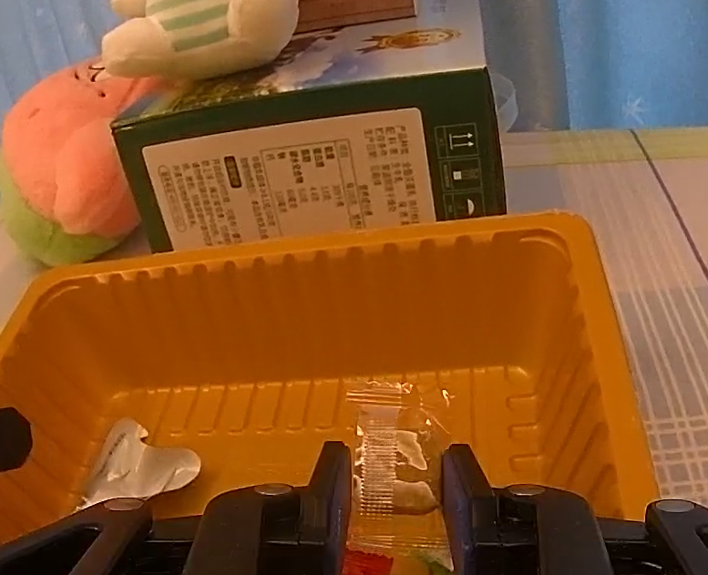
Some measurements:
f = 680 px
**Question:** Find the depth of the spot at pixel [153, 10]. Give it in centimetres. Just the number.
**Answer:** 34.1

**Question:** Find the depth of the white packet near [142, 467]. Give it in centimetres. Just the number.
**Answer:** 27.0

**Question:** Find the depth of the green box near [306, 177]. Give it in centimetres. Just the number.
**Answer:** 34.6

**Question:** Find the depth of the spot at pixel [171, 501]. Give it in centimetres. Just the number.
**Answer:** 28.0

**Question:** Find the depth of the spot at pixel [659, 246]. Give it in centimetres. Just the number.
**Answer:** 37.6

